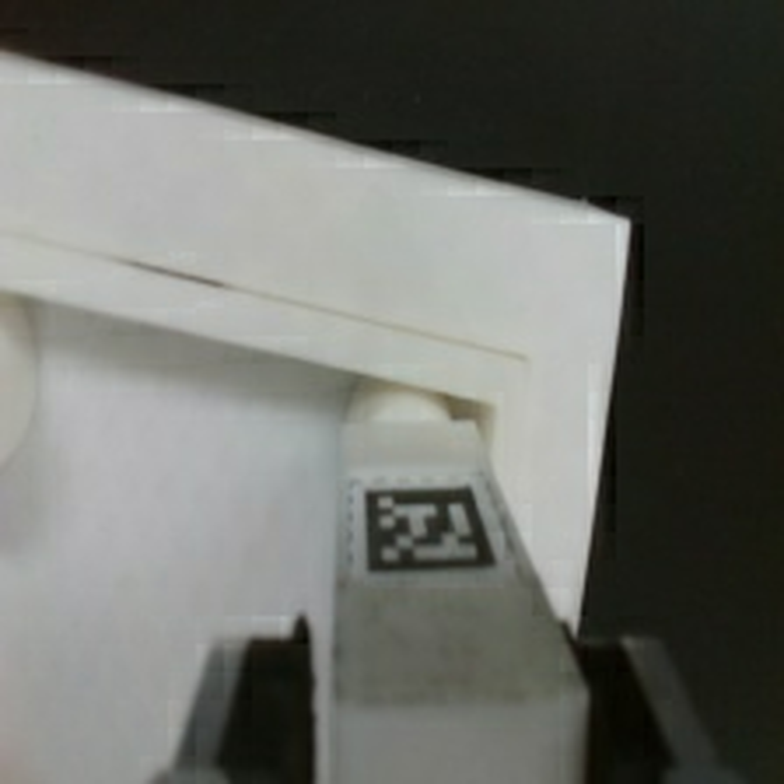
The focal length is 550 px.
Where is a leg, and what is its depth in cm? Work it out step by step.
Pixel: (435, 579)
Endpoints: (337, 588), (540, 588)
Span in pixels = 540 - 337 = 203 px
Real span: about 2.7 cm
Depth = focal length * real span / span in pixels = 550 * 2.7 / 203 = 7.3 cm
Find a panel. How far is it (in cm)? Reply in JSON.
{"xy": [246, 316], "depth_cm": 12.3}
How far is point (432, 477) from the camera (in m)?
0.096
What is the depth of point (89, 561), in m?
0.157
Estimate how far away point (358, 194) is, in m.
0.120
